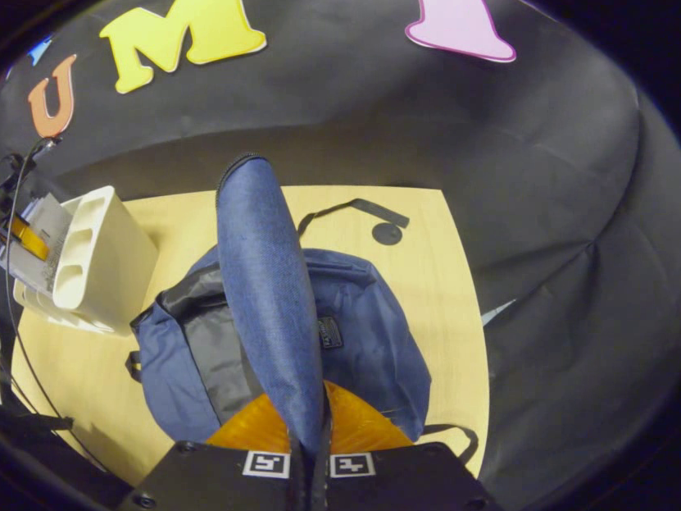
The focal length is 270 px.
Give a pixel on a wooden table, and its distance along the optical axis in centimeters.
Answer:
[436,294], 42.2 centimeters

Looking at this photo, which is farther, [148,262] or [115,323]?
[148,262]

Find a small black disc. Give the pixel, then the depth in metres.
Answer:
(388, 232), 0.499 metres

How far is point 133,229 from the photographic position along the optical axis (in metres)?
0.388

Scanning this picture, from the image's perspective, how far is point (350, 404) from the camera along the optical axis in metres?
0.107

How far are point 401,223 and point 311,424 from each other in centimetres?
46.8

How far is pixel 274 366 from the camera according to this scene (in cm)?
9.8

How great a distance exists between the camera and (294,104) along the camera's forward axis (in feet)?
1.250

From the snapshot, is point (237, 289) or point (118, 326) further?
point (118, 326)

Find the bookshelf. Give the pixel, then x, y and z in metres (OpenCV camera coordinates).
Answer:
[104,253], at (-0.366, -0.019, 0.304)

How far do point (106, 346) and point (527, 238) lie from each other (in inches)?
37.59

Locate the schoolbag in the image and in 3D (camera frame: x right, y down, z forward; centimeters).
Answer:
(378, 352), at (4.9, 13.2, 30.9)

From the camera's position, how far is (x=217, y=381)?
297 mm

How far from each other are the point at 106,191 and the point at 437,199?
2.148 ft

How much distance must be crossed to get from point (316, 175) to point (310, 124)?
14.9 cm

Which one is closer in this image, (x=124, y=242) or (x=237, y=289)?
(x=237, y=289)

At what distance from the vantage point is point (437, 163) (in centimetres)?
49.5

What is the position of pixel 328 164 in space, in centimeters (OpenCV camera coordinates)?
(-2.0, -20.9, 51.8)

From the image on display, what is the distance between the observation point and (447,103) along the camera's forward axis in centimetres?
35.8

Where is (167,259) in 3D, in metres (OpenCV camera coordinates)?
(-0.343, 0.000, 0.463)

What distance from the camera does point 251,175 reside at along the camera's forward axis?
119 mm
